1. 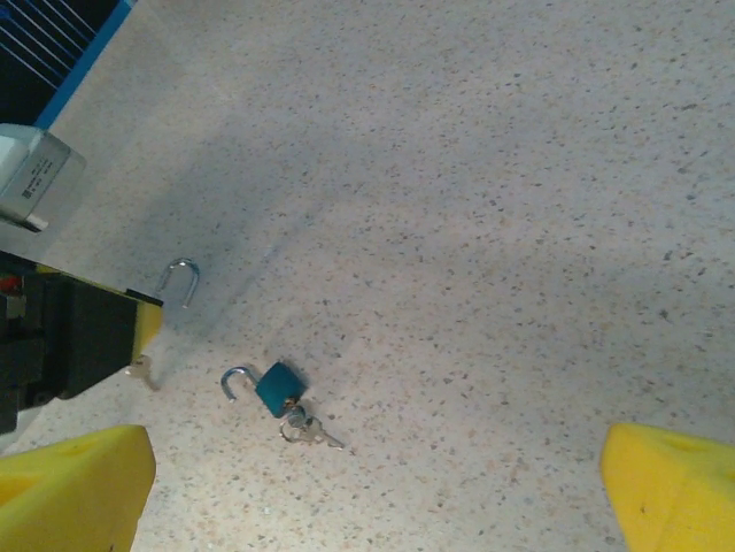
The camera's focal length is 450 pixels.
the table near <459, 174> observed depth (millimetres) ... 298
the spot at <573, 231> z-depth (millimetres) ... 251
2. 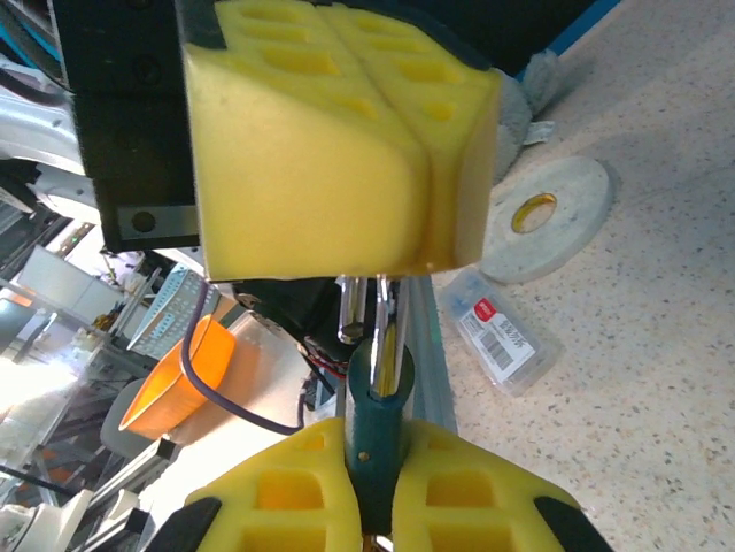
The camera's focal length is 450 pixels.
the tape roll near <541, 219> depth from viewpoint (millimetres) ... 367
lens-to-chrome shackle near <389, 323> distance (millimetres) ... 69
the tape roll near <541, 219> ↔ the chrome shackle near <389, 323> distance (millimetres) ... 334
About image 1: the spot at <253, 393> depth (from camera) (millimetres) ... 289
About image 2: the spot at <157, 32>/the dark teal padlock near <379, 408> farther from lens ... spot at <157, 32>
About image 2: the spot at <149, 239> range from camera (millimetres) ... 124
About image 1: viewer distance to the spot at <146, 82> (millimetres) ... 538
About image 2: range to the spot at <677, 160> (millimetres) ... 302
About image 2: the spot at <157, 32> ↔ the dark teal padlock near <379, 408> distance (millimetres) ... 94
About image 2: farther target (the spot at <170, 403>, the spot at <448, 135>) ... spot at <170, 403>
